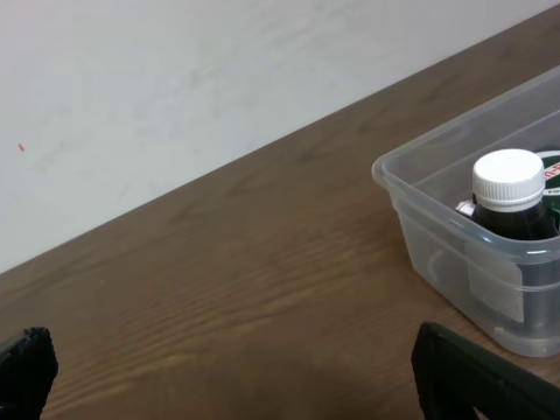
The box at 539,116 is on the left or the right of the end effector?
right

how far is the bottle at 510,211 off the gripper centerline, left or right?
right by 15 cm

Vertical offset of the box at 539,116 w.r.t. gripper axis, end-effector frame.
up by 1 cm

